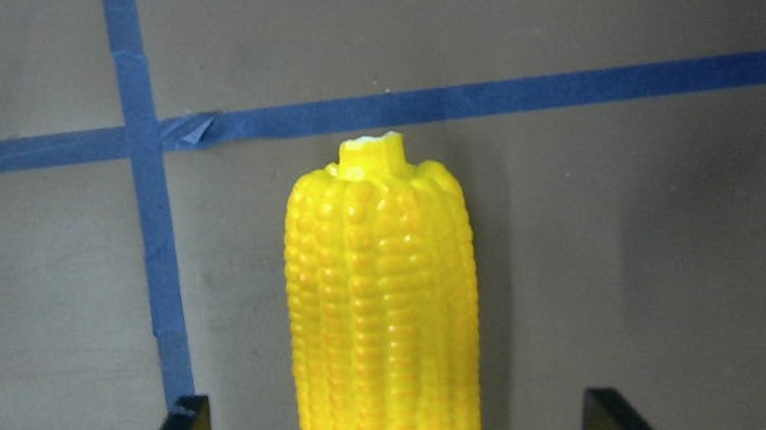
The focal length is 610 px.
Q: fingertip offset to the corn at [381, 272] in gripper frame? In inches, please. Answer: 0.2 in left / 1.5 in up / 0.5 in back
